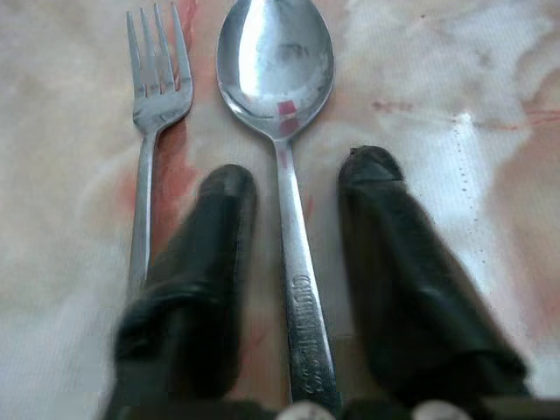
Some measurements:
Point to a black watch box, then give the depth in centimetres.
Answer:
I don't see the black watch box anywhere in the frame.
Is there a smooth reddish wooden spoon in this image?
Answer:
no
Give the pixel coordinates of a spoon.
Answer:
(x=277, y=79)
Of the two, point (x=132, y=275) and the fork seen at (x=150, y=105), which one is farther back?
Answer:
the fork seen at (x=150, y=105)
